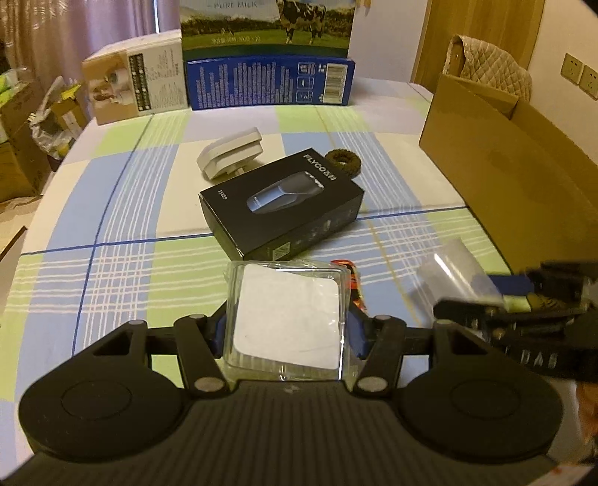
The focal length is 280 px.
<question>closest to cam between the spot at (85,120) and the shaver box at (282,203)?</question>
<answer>The shaver box at (282,203).</answer>
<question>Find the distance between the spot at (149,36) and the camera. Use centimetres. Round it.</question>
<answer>37 cm.</answer>
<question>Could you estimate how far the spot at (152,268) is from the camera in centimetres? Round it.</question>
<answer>23 cm.</answer>
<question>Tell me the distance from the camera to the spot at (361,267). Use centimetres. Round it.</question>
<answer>24 cm.</answer>
